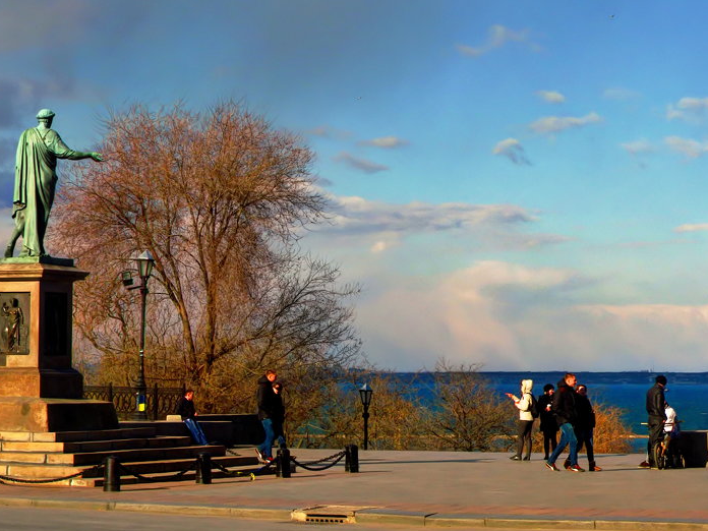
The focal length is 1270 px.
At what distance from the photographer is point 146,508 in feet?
54.6

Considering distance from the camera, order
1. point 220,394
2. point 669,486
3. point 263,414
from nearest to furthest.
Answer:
1. point 669,486
2. point 263,414
3. point 220,394

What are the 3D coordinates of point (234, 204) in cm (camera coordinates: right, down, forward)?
(-381, -193, 4033)

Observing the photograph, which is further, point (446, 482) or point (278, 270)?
point (278, 270)

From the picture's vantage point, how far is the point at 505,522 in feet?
49.3

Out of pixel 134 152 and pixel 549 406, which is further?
pixel 134 152

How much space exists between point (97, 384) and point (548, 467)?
22457 mm

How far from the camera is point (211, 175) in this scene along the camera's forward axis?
39.8 m

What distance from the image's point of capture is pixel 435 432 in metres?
46.4

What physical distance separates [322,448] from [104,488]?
25.4 m

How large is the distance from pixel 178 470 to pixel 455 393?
27.0 m

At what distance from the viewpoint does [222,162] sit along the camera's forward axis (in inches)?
1569

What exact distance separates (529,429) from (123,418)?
1457cm

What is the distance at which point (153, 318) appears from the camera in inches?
1598

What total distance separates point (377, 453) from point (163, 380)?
1091 centimetres

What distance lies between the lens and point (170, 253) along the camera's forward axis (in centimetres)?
4018

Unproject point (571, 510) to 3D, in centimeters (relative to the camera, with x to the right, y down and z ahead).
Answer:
(274, 310, 1622)

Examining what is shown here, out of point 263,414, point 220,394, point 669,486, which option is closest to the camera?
point 669,486

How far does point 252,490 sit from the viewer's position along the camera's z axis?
19.3 m

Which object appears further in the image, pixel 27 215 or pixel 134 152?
pixel 134 152

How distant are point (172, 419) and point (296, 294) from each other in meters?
12.2

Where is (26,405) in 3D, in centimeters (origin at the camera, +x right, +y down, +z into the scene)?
(-559, 239, 2136)

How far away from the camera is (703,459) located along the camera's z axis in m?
25.0
